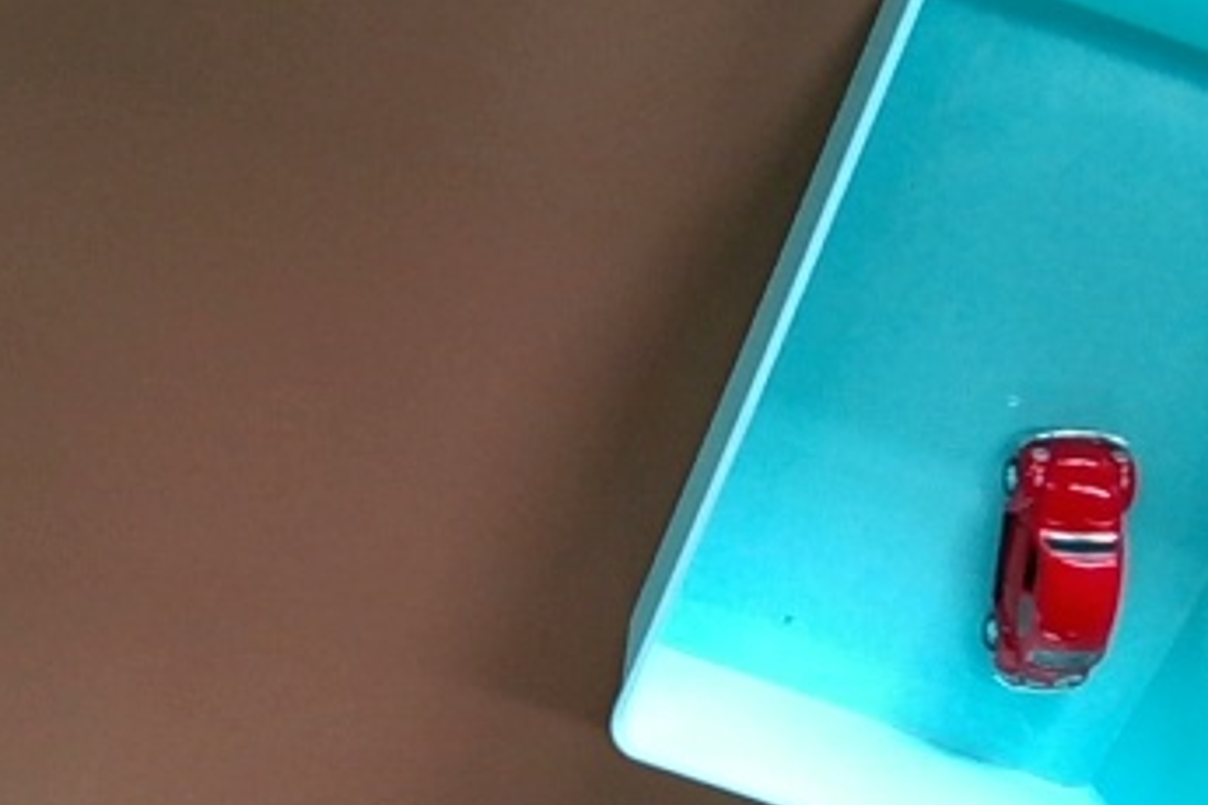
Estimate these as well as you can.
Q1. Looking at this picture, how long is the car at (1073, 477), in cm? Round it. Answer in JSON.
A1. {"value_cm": 10}

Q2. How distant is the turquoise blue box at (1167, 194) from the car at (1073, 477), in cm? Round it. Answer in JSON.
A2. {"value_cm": 11}

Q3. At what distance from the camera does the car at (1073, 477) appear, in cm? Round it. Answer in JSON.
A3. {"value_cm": 52}

